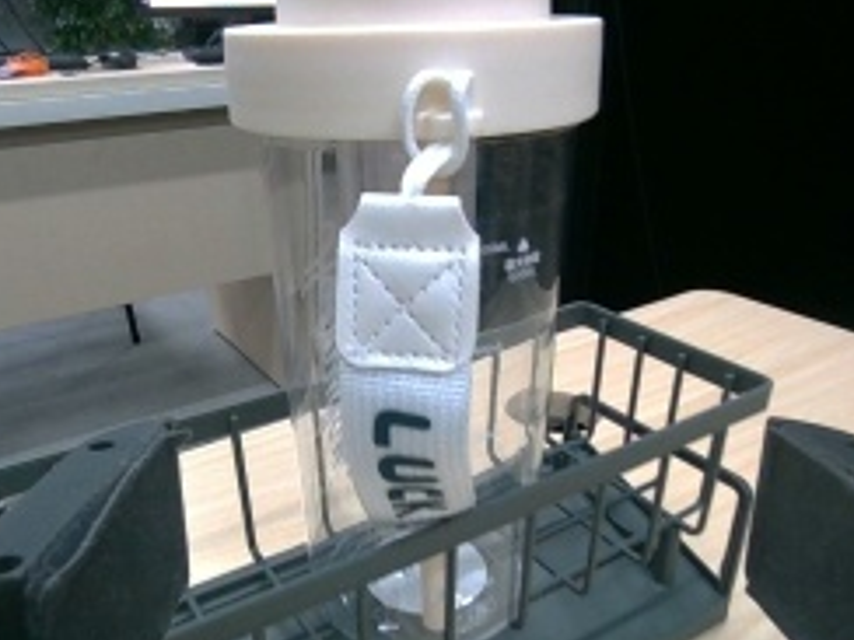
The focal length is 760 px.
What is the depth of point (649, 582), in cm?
29.6
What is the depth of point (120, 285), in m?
1.509
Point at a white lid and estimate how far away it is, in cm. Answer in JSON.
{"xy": [320, 68], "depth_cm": 14.5}
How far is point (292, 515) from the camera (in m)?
0.371
